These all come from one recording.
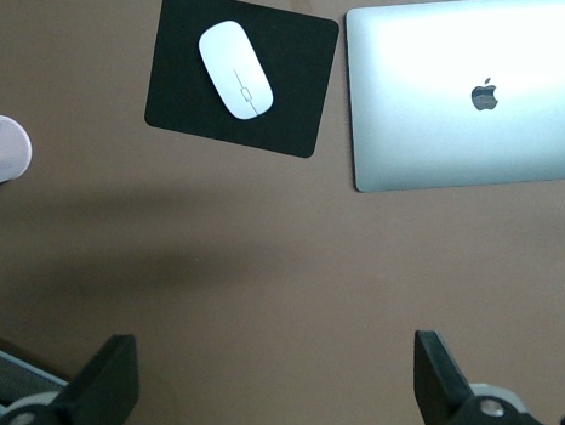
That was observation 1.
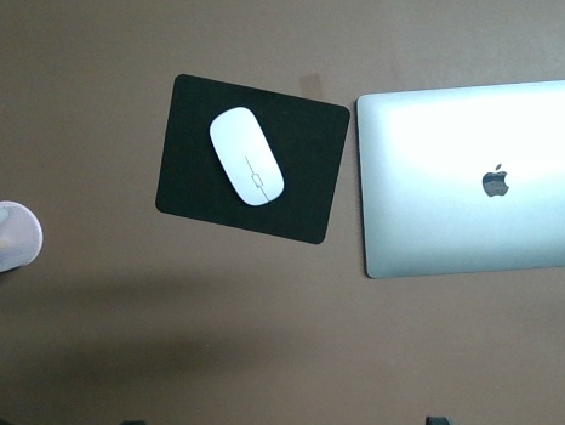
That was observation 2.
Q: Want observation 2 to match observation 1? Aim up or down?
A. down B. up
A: A. down
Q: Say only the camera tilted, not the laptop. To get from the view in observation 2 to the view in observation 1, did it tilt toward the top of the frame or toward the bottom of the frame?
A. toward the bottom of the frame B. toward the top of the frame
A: A. toward the bottom of the frame
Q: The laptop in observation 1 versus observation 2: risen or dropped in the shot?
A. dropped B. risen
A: B. risen
